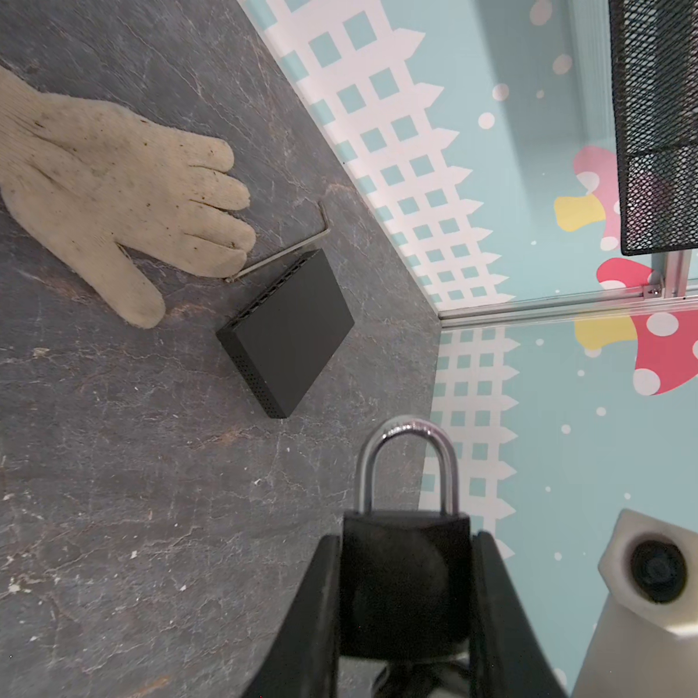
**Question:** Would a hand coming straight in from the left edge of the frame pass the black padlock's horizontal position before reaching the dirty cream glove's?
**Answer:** No

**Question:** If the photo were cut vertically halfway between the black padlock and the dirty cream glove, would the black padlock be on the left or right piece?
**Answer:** Right

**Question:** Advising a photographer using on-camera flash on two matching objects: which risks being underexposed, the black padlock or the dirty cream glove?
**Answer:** The dirty cream glove

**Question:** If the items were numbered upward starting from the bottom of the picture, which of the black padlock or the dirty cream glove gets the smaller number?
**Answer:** The black padlock

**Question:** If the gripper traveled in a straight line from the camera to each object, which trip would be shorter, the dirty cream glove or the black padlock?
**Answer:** The black padlock

